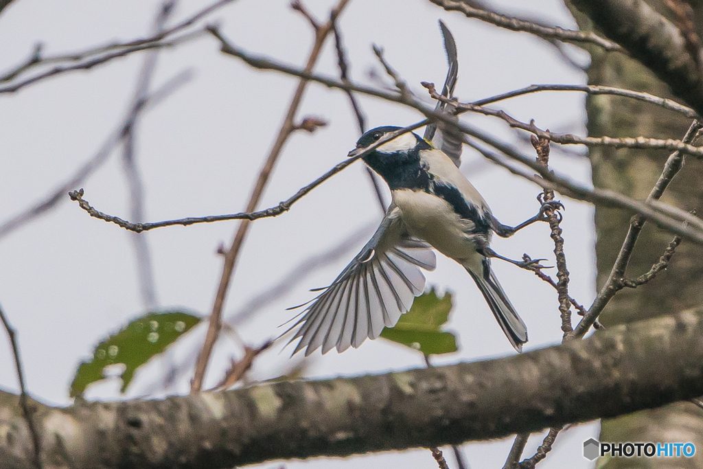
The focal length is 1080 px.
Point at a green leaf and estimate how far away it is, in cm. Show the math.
Position in the image: (134, 347)
Opposite edges: (71, 384), (189, 314)
Apparent size = √((189 − 71)² + (384 − 314)²) = 137 px
Actual size ≈ 6.8 cm
Depth = focal length × actual size ÷ apparent size = 1080 × 6.8 ÷ 137 = 53.6 cm
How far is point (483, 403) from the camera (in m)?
0.415
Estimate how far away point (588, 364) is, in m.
0.417
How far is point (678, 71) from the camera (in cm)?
41.3
